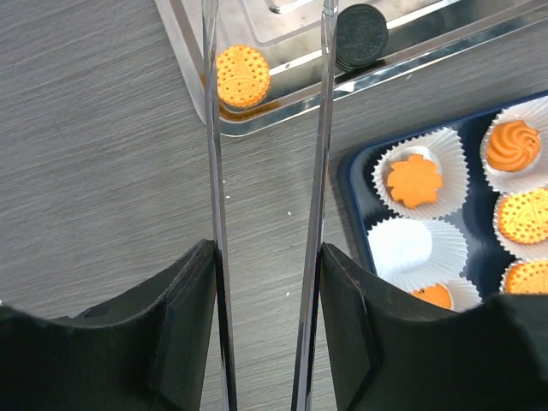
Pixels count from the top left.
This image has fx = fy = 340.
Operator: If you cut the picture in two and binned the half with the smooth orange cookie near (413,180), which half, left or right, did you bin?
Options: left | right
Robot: right
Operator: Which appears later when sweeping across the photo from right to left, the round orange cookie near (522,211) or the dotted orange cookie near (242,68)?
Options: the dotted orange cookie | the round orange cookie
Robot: the dotted orange cookie
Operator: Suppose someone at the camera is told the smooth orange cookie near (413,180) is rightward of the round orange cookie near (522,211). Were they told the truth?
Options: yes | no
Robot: no
